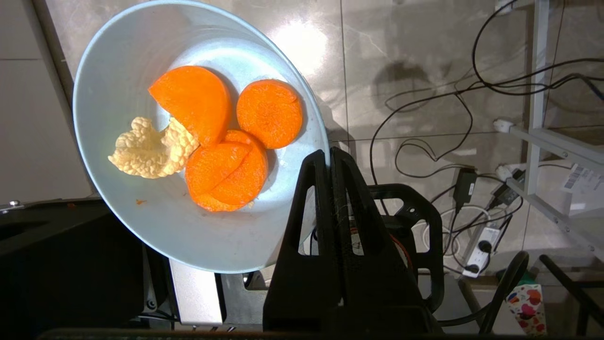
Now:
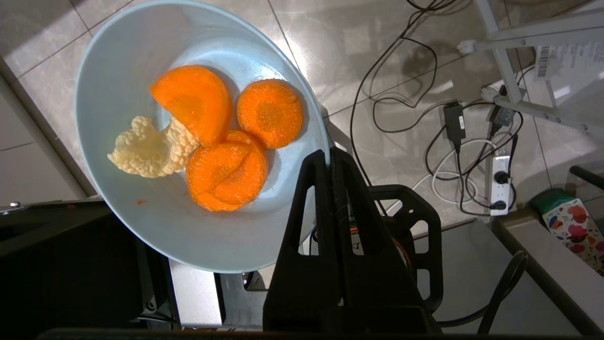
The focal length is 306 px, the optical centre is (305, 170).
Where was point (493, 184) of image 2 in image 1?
[475, 249]
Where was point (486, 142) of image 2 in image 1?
[483, 212]
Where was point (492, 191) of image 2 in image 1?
[472, 255]
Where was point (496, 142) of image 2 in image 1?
[491, 214]
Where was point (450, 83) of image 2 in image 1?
[474, 150]
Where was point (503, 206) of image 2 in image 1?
[476, 270]
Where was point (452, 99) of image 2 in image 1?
[470, 165]
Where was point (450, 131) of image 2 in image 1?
[458, 192]
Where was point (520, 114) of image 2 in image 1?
[521, 199]
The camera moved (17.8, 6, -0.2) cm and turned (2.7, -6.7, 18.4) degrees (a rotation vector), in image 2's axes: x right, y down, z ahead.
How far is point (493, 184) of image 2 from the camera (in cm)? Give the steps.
Match in image 1: (475, 249)
Lens distortion: small
Corrected for the turn = (475, 249) rotated by (-2.7, 6.7, -18.4) degrees = (548, 202)
Disparity in x = 548 - 493 = 55 px
Pixels from centre = 548 - 305 = 243 px
Depth = (focal length · move right - pixels from centre · move ahead) / disparity = (306 · 17.8 - 243 · (-0.2)) / 55 = (5446.8 - (-48.6)) / 55 = 5495.4 / 55 = 99.9 cm
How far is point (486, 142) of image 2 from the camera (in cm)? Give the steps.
Match in image 1: (483, 212)
Lens distortion: small
Corrected for the turn = (483, 212) rotated by (-2.7, 6.7, -18.4) degrees = (542, 161)
Disparity in x = 542 - 486 = 56 px
Pixels from centre = 542 - 305 = 237 px
Depth = (focal length · move right - pixels from centre · move ahead) / disparity = (306 · 17.8 - 237 · (-0.2)) / 56 = (5446.8 - (-47.4)) / 56 = 5494.2 / 56 = 98.1 cm
